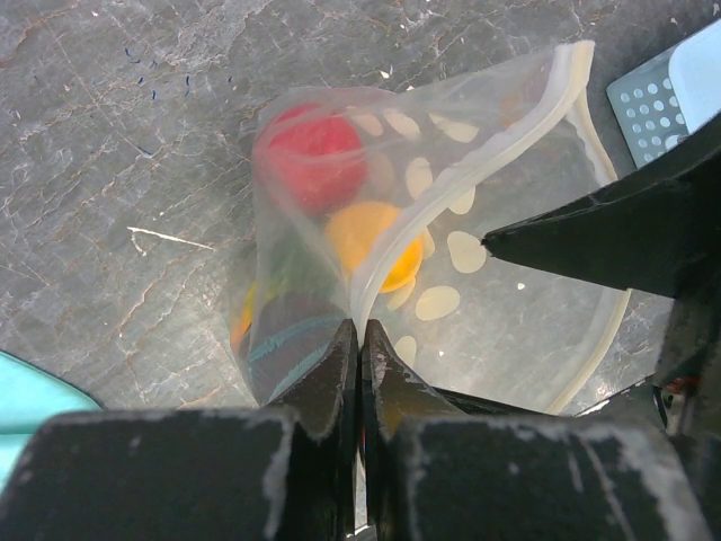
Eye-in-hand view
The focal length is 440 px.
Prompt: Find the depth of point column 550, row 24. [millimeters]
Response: 386mm.

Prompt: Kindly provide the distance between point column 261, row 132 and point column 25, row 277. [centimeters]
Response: 21.3cm.

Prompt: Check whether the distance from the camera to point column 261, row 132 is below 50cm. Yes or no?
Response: Yes.

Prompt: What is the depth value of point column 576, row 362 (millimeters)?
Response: 434mm.

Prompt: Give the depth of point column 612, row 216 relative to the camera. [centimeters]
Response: 15.1cm.

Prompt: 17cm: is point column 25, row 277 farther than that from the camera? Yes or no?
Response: Yes.

